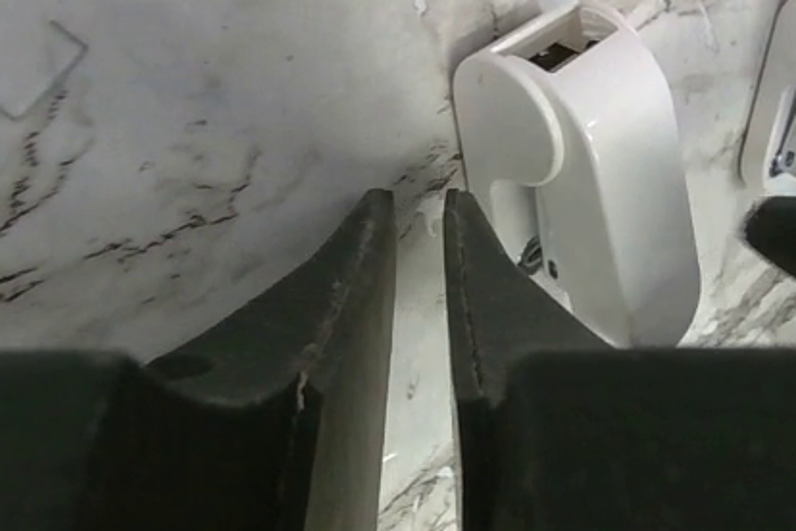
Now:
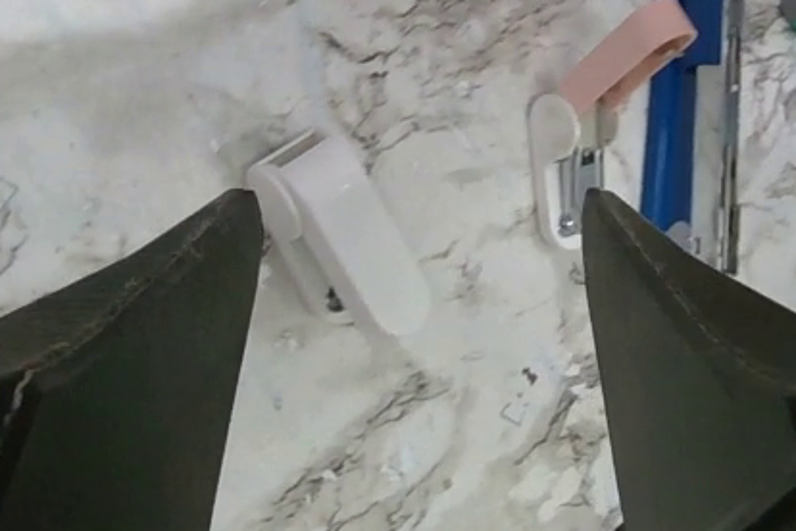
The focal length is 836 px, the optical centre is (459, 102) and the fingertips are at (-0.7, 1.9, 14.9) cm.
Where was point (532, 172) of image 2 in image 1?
[757, 85]
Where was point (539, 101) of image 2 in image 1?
out of view
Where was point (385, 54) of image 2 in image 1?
out of view
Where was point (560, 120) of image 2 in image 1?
out of view
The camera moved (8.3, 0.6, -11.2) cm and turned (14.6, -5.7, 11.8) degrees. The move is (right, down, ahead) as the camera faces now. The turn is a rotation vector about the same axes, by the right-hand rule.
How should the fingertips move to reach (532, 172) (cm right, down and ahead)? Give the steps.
In image 1: (757, 85)
Lens distortion: small
Without the rotation = (757, 85) rotated by (-14.6, 5.7, -11.8) degrees = (873, 230)
Disparity in x = 873 - 532 = 341 px
Pixels from centre = 873 - 459 = 414 px
Depth = (focal length * move right - pixels from centre * move ahead) / disparity = (836 * 8.3 - 414 * (-11.2)) / 341 = (6938.8 - (-4636.8)) / 341 = 11575.6 / 341 = 33.9 cm
Right of the camera = (x - centre x) * depth / focal length = (532 - 459) * 33.9 / 836 = 3.0 cm
Down from the camera = (y - centre y) * depth / focal length = (172 - 102) * 33.9 / 836 = 2.8 cm
From the fingertips = (right, down, depth) - fingertips = (3.0, 2.8, 33.9) - (-0.7, 1.9, 14.9) = (3.7, 0.9, 19.0) cm
Would closing now pinch that exact spot? no
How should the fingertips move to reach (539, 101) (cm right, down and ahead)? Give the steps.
In image 1: out of view, so can't triangulate
Depth ~ 32.9 cm
Right of the camera = (x - centre x) * depth / focal length = (539 - 459) * 32.9 / 836 = 3.1 cm
Down from the camera = (y - centre y) * depth / focal length = (101 - 102) * 32.9 / 836 = 0.0 cm
From the fingertips = (right, down, depth) - fingertips = (3.1, 0.0, 32.9) - (-0.7, 1.9, 14.9) = (3.8, -1.9, 18.0) cm
Would closing now pinch that exact spot? no
